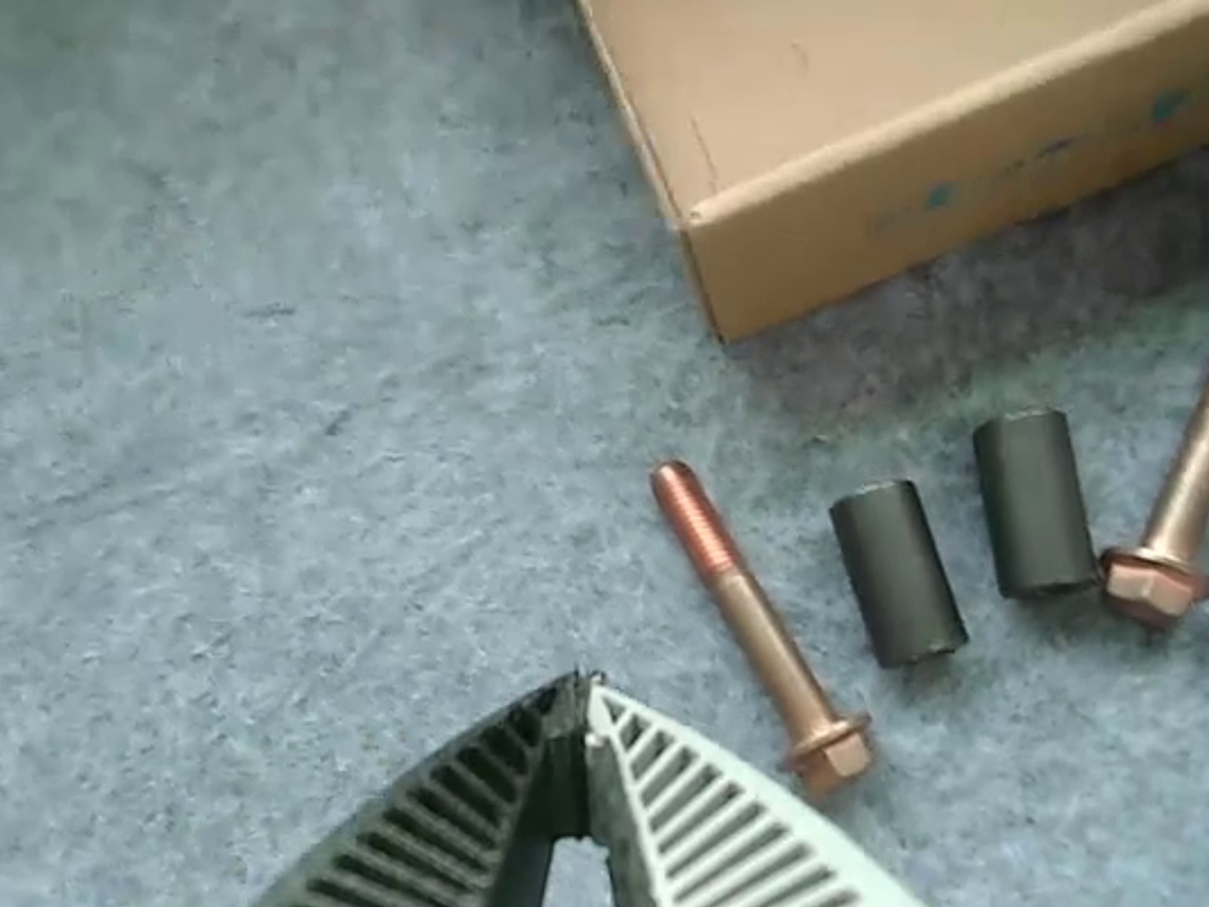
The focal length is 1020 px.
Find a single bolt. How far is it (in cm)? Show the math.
Position in the image: (749, 626)
Edge pixels: (654, 495), (851, 777)
Span in the image = √((851 - 654)² + (777 - 495)²) = 344 px
Actual span ≈ 7.1 cm
Depth = focal length × actual span / span in the image = 1020 × 7.1 / 344 = 21.1 cm
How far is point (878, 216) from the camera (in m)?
0.190
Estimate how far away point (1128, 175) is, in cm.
21.1
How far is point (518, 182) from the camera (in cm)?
24.6
